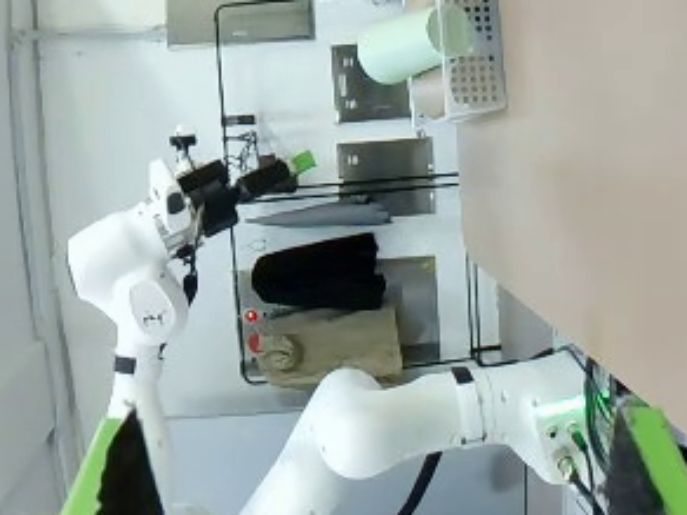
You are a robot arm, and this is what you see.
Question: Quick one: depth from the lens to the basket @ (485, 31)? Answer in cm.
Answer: 98 cm

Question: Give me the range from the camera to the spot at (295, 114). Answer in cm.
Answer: 429 cm

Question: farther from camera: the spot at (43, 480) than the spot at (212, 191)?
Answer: yep

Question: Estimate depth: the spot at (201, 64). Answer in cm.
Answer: 420 cm

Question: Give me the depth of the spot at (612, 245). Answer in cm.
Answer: 68 cm

